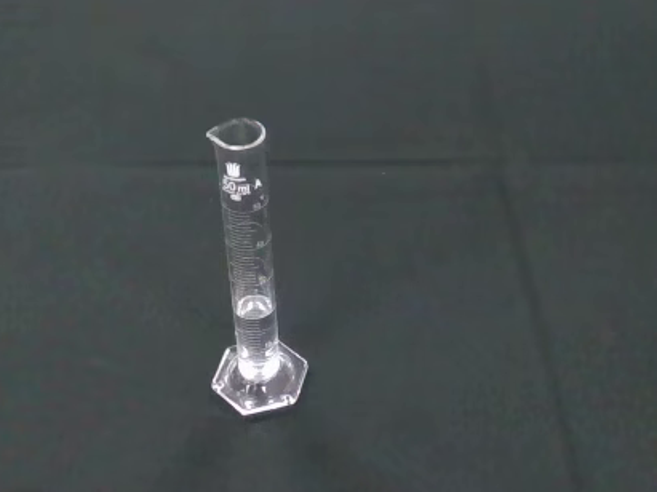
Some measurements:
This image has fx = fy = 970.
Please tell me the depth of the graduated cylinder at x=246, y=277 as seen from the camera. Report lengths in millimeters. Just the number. 563
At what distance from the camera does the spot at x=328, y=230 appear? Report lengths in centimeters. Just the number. 74.4
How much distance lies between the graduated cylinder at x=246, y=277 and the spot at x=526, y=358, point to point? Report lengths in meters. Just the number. 0.207
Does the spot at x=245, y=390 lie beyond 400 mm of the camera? yes
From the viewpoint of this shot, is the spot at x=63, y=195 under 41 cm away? no
